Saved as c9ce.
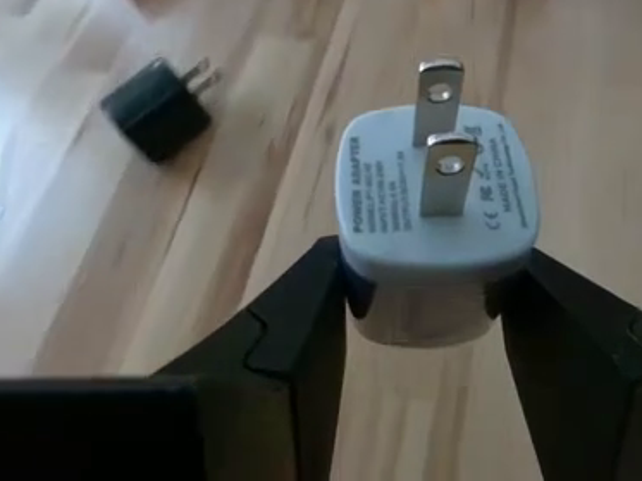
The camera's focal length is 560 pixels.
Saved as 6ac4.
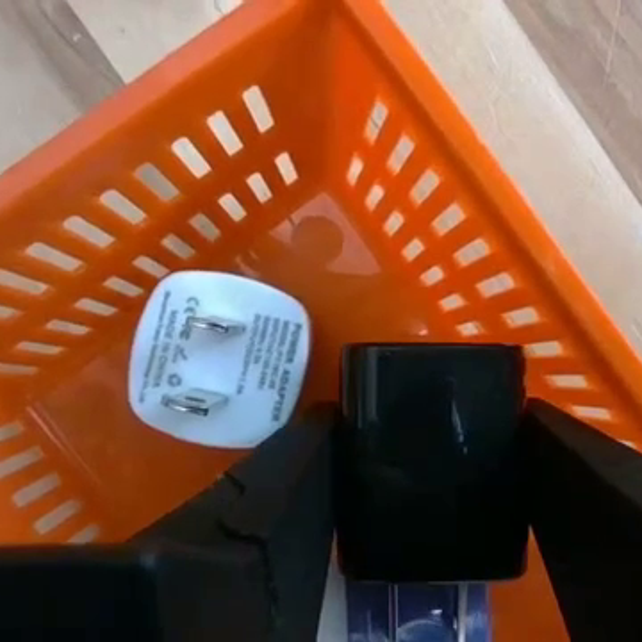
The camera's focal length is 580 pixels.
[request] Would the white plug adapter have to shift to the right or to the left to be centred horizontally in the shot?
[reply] Right.
